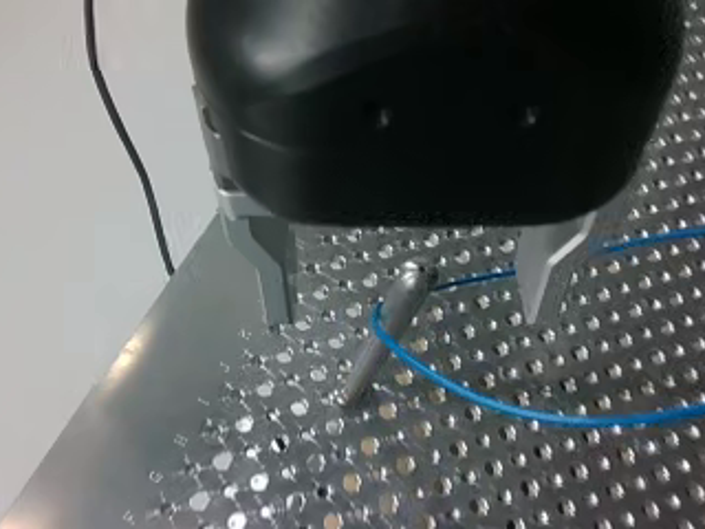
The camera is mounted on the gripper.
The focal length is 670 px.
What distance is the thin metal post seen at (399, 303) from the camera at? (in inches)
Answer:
8.3
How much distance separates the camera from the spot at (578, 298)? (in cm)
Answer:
38.2
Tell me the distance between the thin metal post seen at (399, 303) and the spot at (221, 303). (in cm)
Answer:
16.3
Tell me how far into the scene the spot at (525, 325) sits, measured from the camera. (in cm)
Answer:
36.9
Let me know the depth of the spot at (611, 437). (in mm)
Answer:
349
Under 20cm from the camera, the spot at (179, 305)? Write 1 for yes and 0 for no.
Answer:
0
